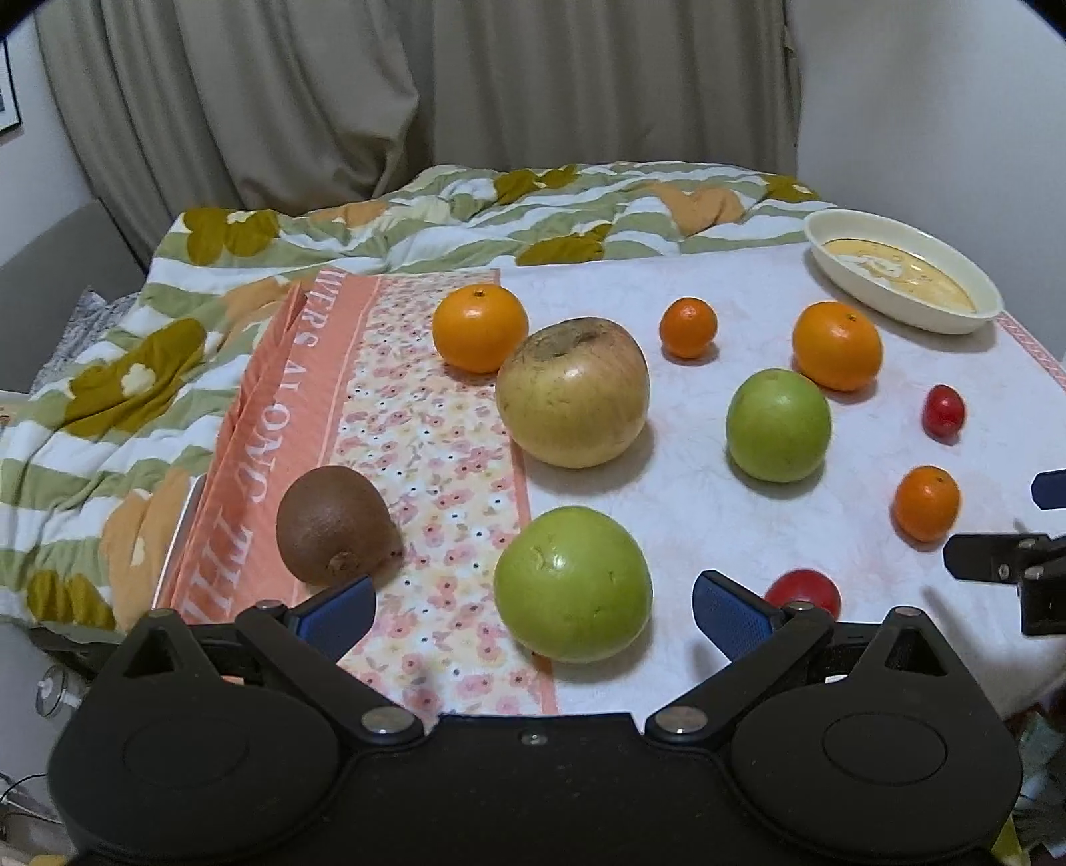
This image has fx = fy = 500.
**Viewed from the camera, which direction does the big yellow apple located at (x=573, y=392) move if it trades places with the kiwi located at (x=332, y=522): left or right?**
left

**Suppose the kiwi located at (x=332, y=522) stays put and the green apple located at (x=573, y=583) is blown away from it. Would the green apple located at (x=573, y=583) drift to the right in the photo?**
yes

